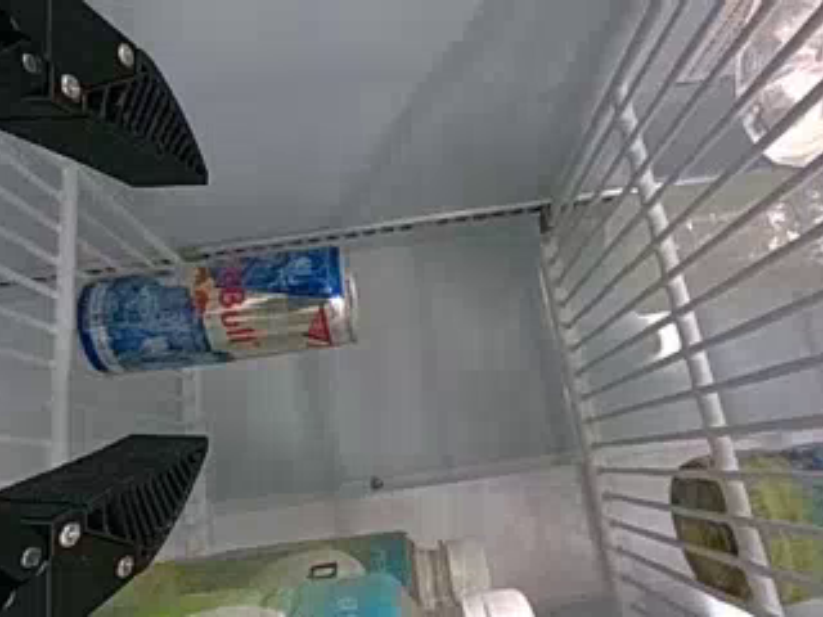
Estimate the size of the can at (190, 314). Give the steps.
Real span: about 13.3 cm
Opposite edges: (78, 330), (353, 292)
Apparent span = sqrt((353 - 78)^2 + (330 - 292)^2) = 278 px
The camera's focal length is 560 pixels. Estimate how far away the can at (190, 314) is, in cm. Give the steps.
Distance = focal length * real span / apparent span = 560 * 13.3 / 278 = 26.8 cm
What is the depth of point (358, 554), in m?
0.240
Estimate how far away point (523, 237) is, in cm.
45.4
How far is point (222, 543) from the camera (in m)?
0.389
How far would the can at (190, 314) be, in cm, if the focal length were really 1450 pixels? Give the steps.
Distance = focal length * real span / apparent span = 1450 * 13.3 / 278 = 69.4 cm
